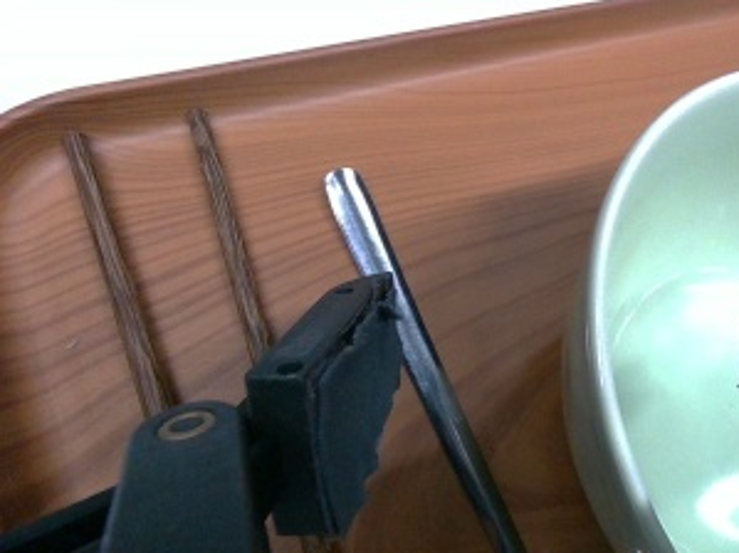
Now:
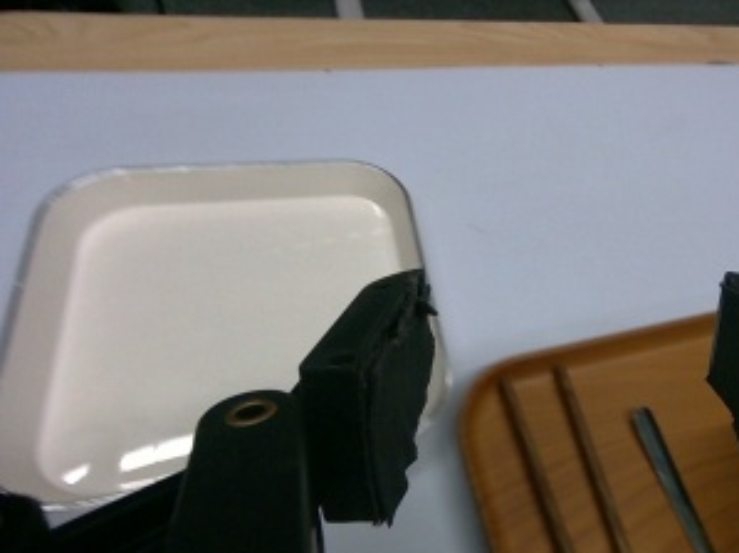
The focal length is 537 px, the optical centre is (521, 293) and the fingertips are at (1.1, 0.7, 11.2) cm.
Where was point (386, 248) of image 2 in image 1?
out of view
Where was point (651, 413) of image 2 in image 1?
[359, 178]
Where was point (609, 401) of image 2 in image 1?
[284, 164]
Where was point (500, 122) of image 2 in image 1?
out of view
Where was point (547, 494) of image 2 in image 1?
[141, 324]
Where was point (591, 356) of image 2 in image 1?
[253, 95]
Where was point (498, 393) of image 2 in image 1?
[65, 162]
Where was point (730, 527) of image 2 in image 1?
[480, 345]
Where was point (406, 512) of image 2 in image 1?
out of view
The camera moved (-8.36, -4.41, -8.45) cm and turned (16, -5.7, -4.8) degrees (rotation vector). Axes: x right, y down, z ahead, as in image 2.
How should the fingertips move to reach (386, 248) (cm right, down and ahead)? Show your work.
Match in image 1: out of view, so can't triangulate
Depth ≈ 26.3 cm
Right of the camera = (x − centre x) × depth ÷ focal length = (386 − 521) × 26.3 ÷ 537 = -6.6 cm
Down from the camera = (y − centre y) × depth ÷ focal length = (248 − 293) × 26.3 ÷ 537 = -2.2 cm
Offset = (right, down, depth) − fingertips = (-6.6, -2.2, 26.3) − (1.1, 0.7, 11.2) = (-7.7, -2.9, 15.1) cm
If I closed now, would that point be between the fingertips? no
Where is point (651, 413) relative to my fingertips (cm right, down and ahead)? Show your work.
Match in image 1: (359, 178)
Lens distortion: small
Corrected for the turn = (359, 178) rotated by (-16, 5.7, 4.8) degrees = (422, 320)
Parallax in x = 422 − 651 = -229 px
Pixels from centre = 422 − 521 = -99 px
Depth = (focal length × move right − pixels from centre × move ahead) ÷ parallax = (537 × (-8.36) − (-99) × (-8.45)) ÷ (-229) = (-4489.32 − 836.55) ÷ (-229) = -5325.87 ÷ (-229) = 23.3 cm
Right of the camera = (x − centre x) × depth ÷ focal length = (651 − 521) × 23.3 ÷ 537 = 5.6 cm
Down from the camera = (y − centre y) × depth ÷ focal length = (413 − 293) × 23.3 ÷ 537 = 5.2 cm
Offset = (right, down, depth) − fingertips = (5.6, 5.2, 23.3) − (1.1, 0.7, 11.2) = (4.5, 4.5, 12.1) cm
If I closed now, would that point be between the fingertips? no
